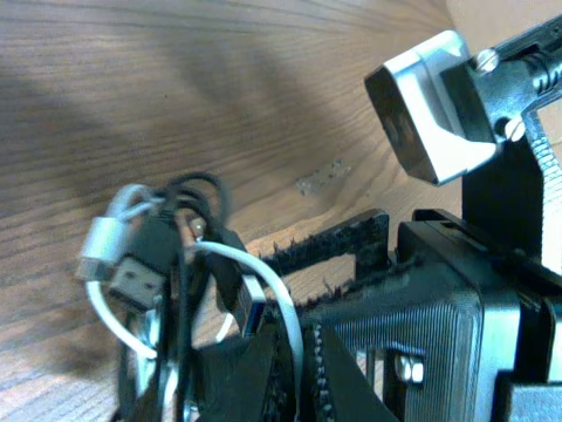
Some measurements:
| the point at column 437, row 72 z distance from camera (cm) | 10.2 |
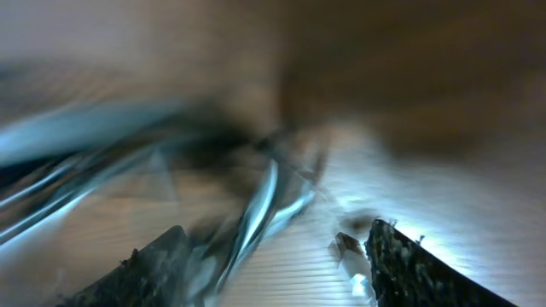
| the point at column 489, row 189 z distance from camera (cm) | 10.7 |
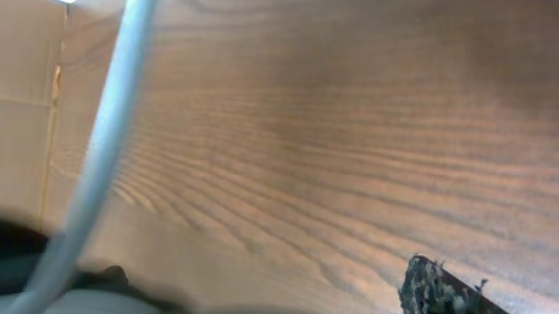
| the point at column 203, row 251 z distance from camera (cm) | 36.9 |
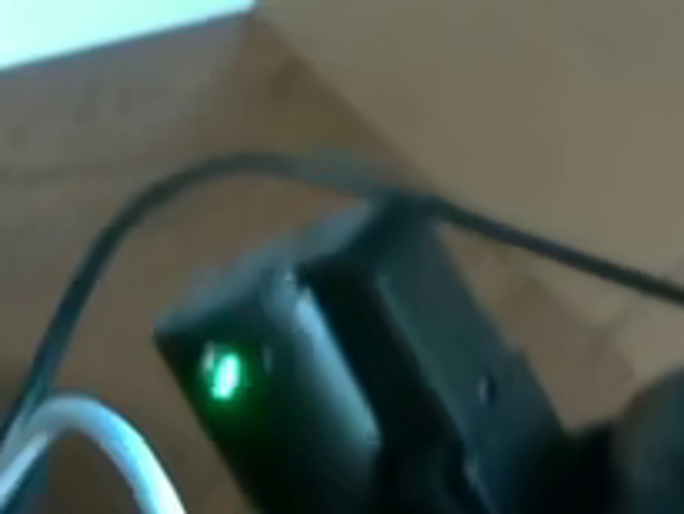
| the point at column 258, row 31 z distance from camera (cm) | 95.9 |
